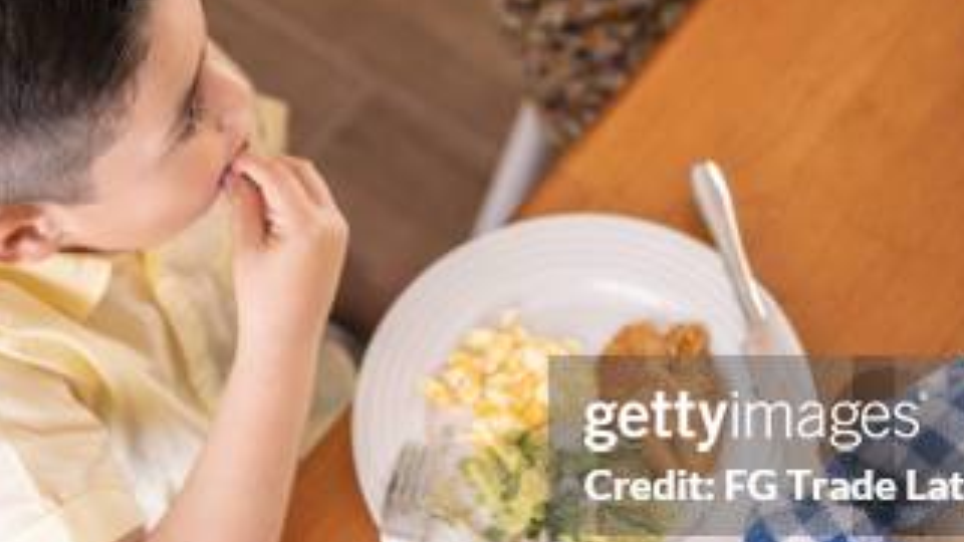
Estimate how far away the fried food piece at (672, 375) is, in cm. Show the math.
Opposite edges: (658, 322), (658, 471)
Physical size ≈ 9.3 cm
Apparent size = 471 − 322 = 149 px
Focal length ≈ 1640 px
Distance = focal length × physical size / apparent size = 1640 × 9.3 / 149 = 102.4 cm
